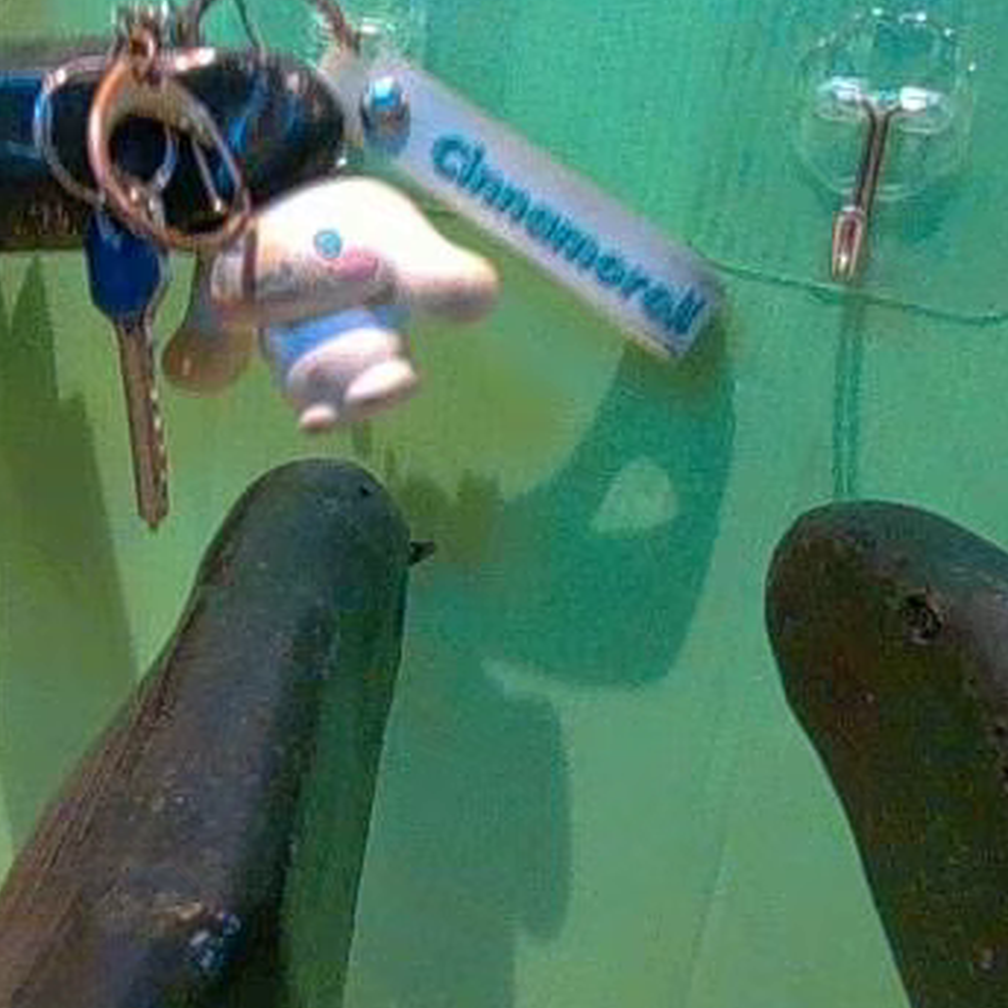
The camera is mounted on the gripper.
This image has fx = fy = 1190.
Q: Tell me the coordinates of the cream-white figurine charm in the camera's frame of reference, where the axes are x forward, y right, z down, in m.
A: (0.168, -0.024, -0.023)
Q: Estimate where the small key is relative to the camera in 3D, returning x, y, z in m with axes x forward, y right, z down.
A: (0.166, -0.053, -0.023)
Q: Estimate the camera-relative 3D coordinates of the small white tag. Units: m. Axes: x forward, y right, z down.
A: (0.178, -0.006, -0.041)
